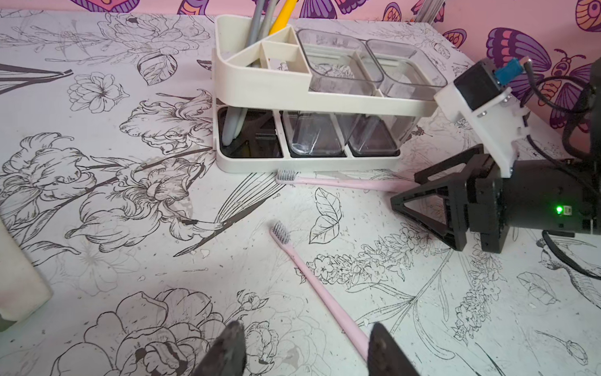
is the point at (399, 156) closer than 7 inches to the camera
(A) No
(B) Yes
A
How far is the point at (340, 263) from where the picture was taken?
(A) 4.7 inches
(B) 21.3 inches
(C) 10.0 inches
C
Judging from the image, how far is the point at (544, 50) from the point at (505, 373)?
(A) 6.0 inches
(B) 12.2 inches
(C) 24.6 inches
C
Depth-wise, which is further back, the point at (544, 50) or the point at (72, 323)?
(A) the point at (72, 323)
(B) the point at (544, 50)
B
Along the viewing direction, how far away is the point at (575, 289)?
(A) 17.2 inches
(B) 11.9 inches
B
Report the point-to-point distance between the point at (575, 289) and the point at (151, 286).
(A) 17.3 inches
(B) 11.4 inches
A
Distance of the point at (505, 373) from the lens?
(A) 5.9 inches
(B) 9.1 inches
B
